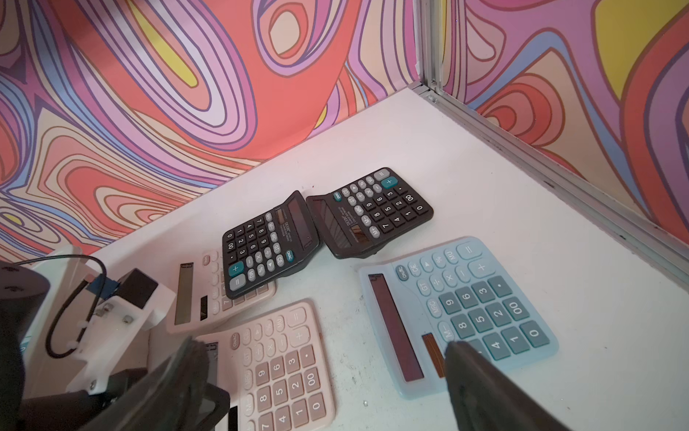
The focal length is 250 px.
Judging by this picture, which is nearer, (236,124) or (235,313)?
(235,313)

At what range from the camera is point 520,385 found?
22.0cm

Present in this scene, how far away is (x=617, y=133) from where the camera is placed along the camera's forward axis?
11.62 inches

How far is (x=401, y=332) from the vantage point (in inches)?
9.49

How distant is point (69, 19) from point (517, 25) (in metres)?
0.657

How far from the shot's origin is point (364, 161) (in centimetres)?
45.0

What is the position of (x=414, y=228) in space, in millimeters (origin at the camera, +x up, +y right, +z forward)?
(-16, 93, 339)

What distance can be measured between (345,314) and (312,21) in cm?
47.7

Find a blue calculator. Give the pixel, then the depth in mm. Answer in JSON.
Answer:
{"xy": [466, 307], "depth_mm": 248}

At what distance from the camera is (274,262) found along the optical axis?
0.343 metres

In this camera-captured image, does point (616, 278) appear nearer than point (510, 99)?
Yes

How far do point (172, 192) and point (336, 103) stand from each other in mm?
431

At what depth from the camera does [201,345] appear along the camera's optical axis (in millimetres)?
90

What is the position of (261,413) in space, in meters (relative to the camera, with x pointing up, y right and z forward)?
(-0.195, -0.088, 0.256)

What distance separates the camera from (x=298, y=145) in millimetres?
543

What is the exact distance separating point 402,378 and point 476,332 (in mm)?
80

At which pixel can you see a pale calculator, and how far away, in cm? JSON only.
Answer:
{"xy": [192, 297], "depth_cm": 35.1}

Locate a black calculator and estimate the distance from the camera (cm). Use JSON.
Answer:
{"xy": [270, 246], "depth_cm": 36.2}

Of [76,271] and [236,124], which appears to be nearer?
[76,271]

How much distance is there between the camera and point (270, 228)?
38.0cm
